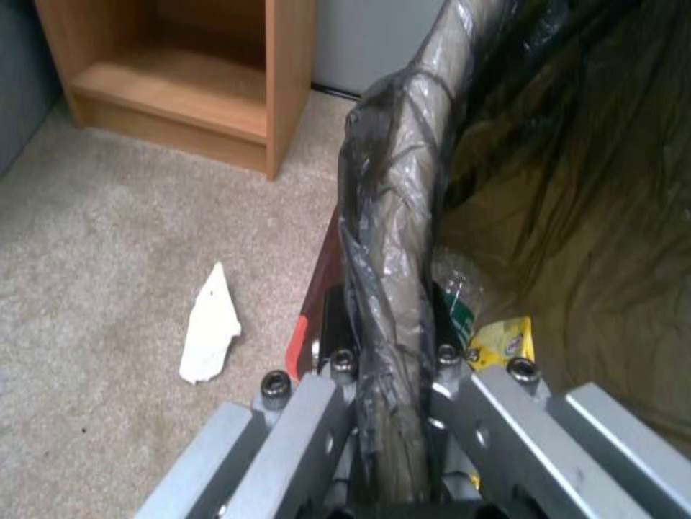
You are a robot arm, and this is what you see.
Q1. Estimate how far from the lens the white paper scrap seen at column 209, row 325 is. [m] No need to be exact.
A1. It's about 0.46 meters away.

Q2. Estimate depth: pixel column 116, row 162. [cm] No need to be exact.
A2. Depth: 64 centimeters.

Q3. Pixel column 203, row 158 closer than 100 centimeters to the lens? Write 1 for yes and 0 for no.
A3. 1

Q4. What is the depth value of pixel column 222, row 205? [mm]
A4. Its depth is about 624 millimeters.

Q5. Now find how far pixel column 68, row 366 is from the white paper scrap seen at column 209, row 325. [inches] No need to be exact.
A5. 7 inches

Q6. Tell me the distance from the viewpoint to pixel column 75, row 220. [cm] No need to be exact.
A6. Roughly 56 centimeters.

